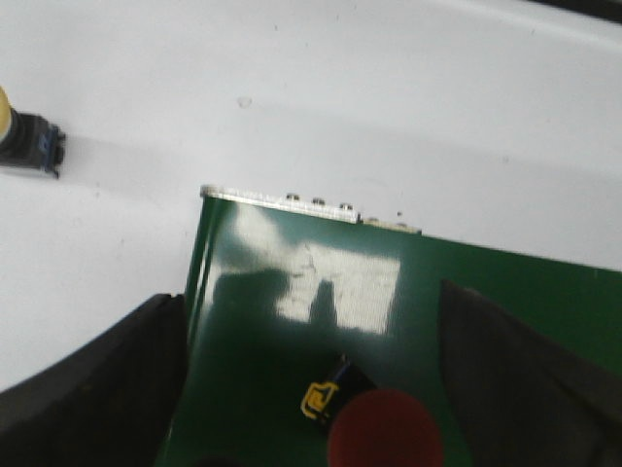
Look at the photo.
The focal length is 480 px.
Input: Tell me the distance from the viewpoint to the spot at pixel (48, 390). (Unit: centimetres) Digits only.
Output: 7.2
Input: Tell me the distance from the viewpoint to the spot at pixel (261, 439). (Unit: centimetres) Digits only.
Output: 22.3
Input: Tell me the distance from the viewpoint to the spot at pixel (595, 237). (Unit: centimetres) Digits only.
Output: 32.3
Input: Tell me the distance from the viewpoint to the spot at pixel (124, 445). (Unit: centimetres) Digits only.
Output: 8.6
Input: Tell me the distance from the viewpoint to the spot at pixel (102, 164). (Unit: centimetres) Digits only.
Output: 30.3
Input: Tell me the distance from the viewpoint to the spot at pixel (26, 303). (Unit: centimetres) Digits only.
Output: 28.6
